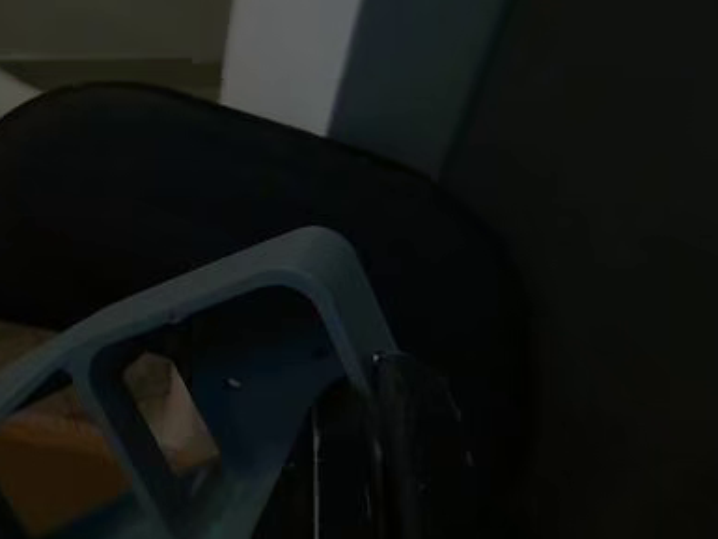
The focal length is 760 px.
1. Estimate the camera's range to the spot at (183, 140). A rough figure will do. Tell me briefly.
The spot at (183, 140) sits about 51 centimeters away.
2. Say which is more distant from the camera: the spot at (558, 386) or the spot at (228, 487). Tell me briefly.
The spot at (558, 386), it's more distant.
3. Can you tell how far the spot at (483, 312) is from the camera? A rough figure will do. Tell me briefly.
It's roughly 51 centimeters from the lens.
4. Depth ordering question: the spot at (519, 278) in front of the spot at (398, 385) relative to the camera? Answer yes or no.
no
